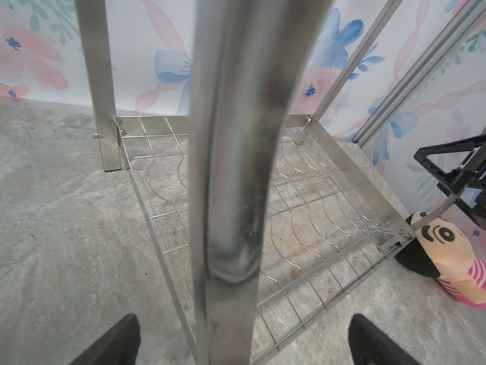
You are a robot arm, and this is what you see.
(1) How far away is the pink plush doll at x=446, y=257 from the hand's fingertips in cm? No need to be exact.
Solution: It's 39cm.
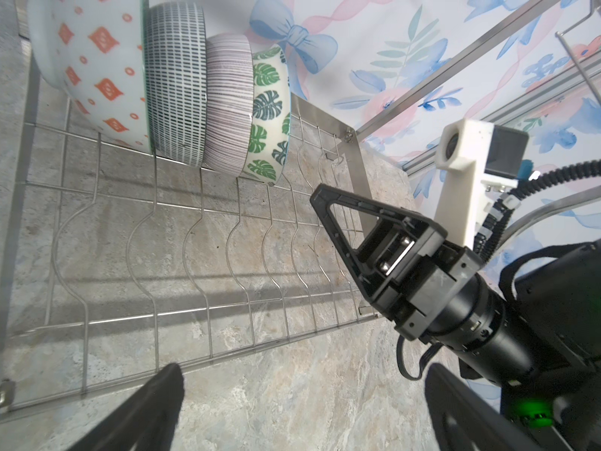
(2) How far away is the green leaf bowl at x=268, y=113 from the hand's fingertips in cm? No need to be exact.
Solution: It's 18cm.
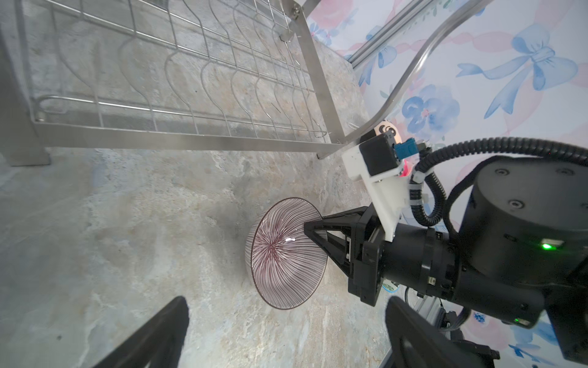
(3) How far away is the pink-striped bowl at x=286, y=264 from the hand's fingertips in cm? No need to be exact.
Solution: It's 18cm.
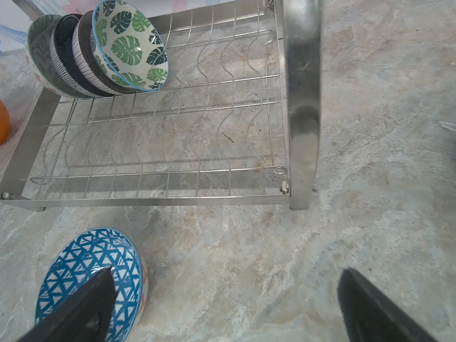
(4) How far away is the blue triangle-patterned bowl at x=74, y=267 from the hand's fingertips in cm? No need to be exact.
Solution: It's 25cm.
